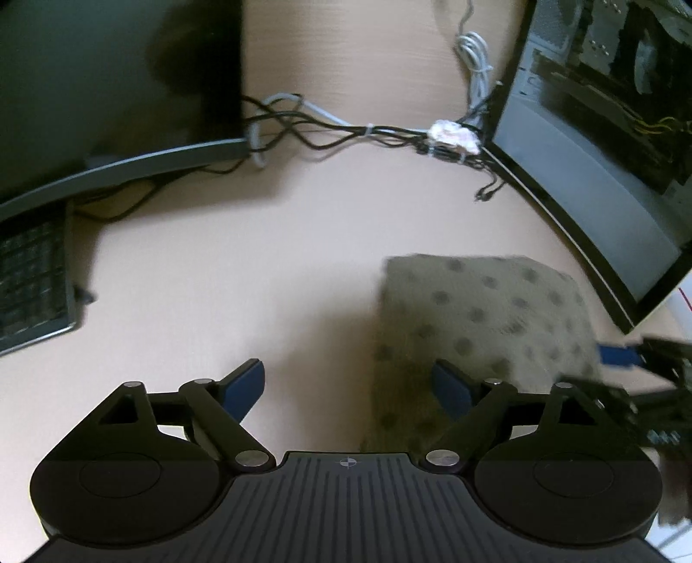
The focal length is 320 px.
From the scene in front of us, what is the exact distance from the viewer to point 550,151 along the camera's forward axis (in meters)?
0.320

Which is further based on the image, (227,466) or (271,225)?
(271,225)

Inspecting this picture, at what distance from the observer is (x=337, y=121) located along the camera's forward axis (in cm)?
38.9

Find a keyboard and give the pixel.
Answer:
(30, 277)

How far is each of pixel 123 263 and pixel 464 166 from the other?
0.431m

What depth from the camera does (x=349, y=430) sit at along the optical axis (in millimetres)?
187

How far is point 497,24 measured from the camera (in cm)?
32.3

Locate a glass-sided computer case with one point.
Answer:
(606, 130)

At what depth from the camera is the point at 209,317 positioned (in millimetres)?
226

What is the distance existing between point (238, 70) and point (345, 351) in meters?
0.209

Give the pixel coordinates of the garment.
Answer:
[476,312]

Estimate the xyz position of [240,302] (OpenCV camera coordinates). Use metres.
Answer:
(-0.083, 0.013, 0.238)

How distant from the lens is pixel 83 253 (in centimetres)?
24.4

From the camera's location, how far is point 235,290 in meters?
0.244

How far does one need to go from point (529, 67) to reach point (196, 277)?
46.0 centimetres

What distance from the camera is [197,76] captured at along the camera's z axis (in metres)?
0.167

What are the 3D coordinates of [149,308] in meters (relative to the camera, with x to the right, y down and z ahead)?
(-0.159, 0.018, 0.222)

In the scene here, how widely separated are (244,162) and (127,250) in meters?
0.176

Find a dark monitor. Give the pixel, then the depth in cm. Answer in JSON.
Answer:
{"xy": [108, 87], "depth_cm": 14.4}

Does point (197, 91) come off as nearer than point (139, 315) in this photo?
Yes

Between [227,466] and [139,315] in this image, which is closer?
[227,466]
